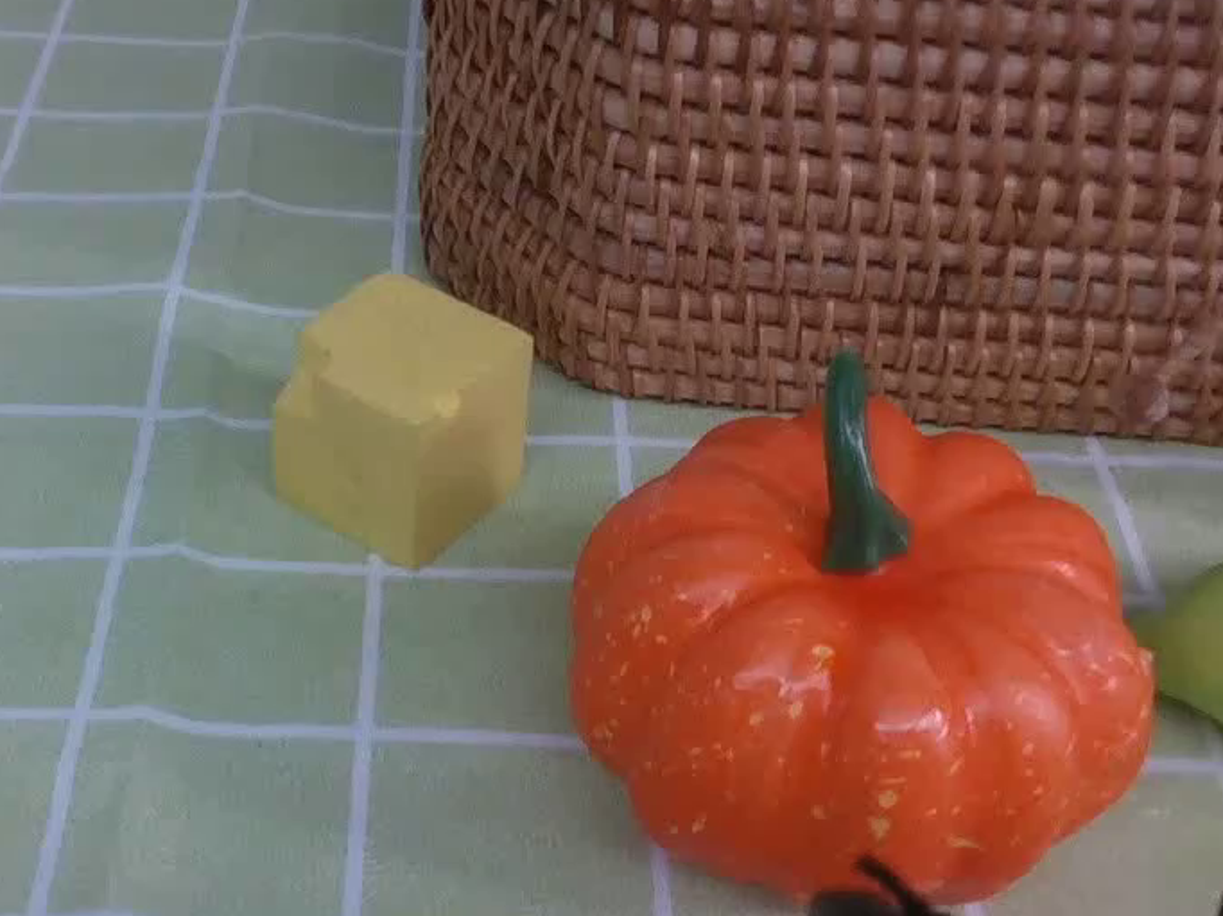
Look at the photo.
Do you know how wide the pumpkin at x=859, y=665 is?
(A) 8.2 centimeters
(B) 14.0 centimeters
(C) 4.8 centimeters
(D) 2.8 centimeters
(A)
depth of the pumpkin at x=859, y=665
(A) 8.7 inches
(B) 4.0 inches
(A)
